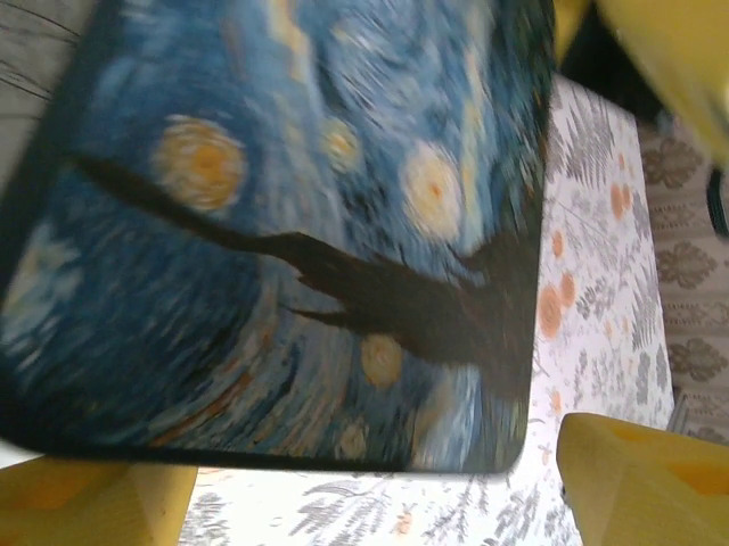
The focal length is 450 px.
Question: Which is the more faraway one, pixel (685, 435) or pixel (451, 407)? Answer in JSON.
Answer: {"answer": "pixel (685, 435)"}

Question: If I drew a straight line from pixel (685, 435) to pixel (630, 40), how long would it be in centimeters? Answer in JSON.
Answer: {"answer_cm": 74.3}

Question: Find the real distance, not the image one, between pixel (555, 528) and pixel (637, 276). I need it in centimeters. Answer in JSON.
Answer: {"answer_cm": 31.8}

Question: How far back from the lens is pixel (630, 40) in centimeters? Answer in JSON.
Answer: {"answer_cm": 9.3}

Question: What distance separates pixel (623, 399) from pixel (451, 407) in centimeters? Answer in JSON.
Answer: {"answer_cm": 42.6}

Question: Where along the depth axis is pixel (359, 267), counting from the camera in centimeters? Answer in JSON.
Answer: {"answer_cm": 8.2}

